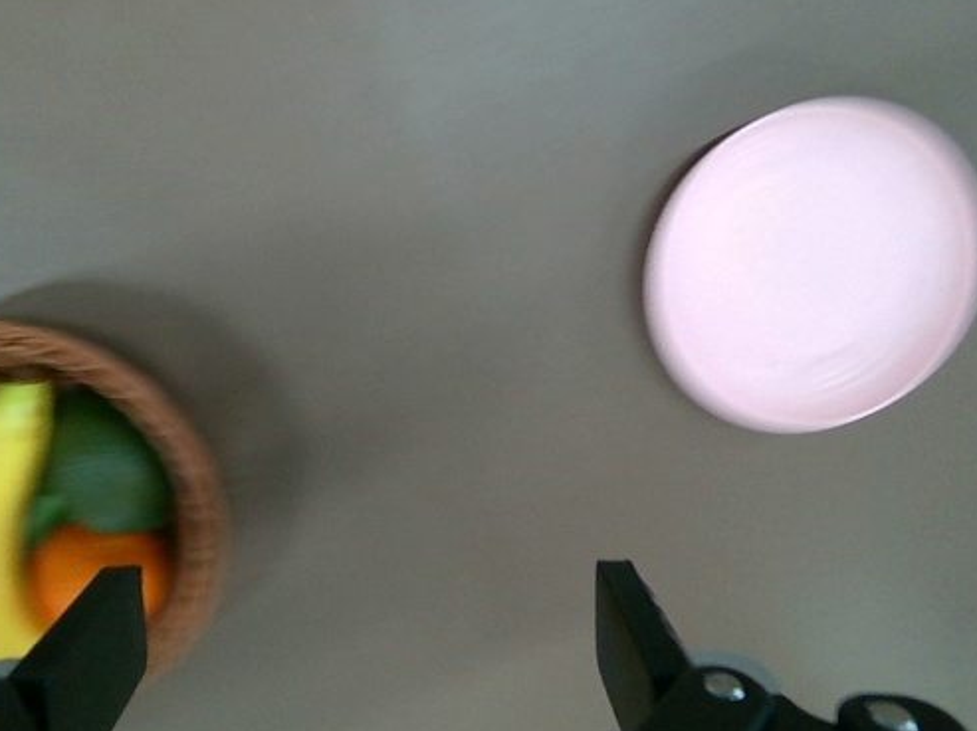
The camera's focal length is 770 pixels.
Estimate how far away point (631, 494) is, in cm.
50.3
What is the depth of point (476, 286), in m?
0.473
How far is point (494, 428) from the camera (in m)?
0.492
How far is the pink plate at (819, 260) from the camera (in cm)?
47.8
